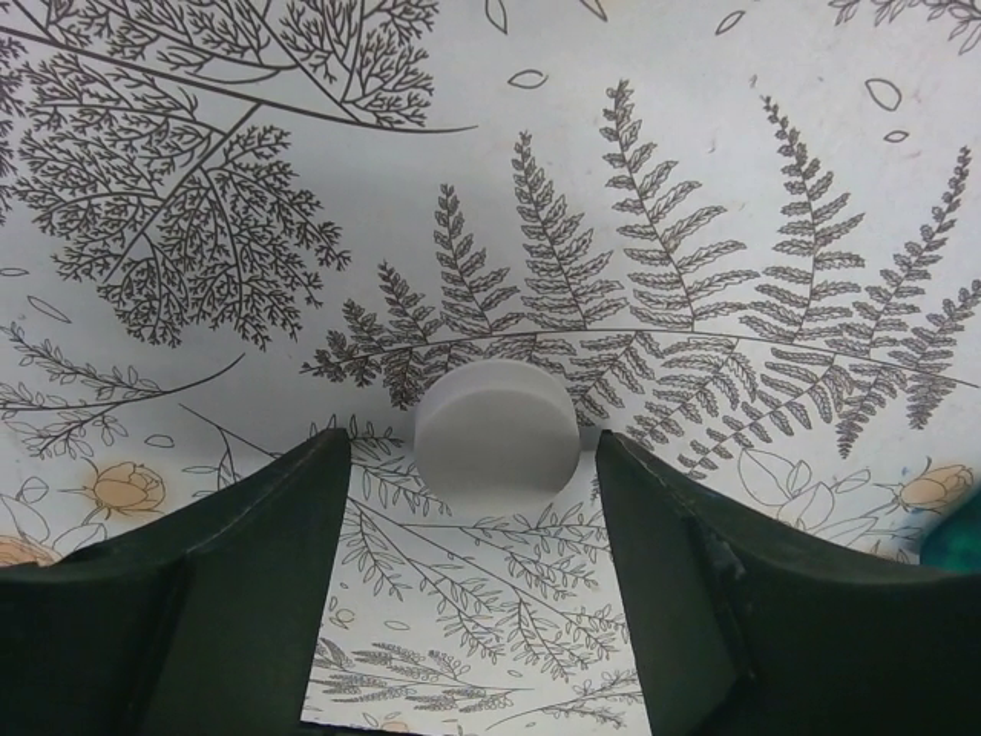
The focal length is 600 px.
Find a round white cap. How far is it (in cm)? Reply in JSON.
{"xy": [498, 430], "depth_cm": 13.7}
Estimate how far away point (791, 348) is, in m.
0.140
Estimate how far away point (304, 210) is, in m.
0.120
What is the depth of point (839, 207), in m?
0.123
